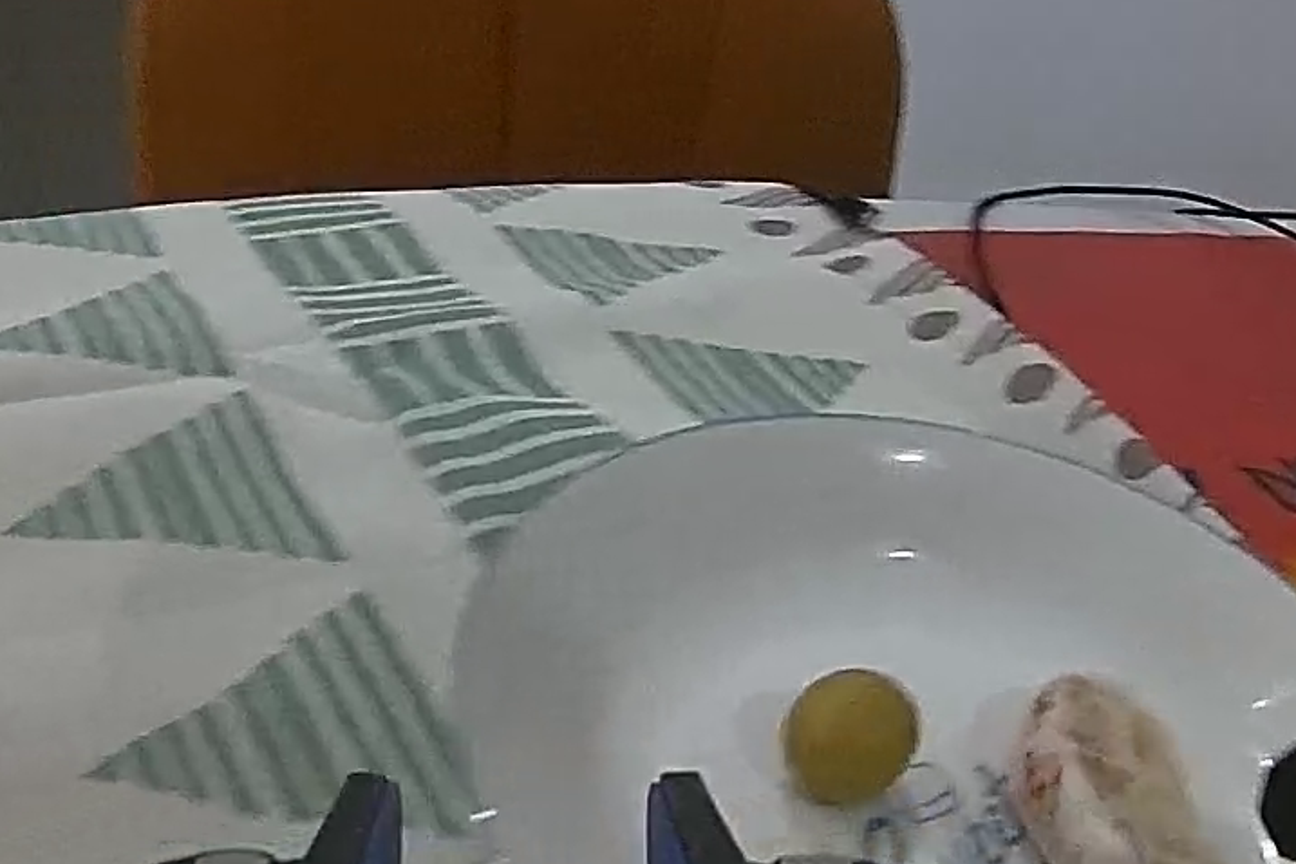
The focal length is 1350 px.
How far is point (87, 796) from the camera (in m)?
0.239
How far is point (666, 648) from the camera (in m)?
0.278
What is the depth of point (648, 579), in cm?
28.2
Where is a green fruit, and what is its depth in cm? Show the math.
Location: (848, 734)
Opposite edges: (798, 787), (898, 686)
Apparent size = √((898 - 798)² + (787 - 686)²) = 142 px
Real size ≈ 2.8 cm
Distance from the camera = focal length · real size / apparent size = 1350 · 2.8 / 142 = 26.6 cm
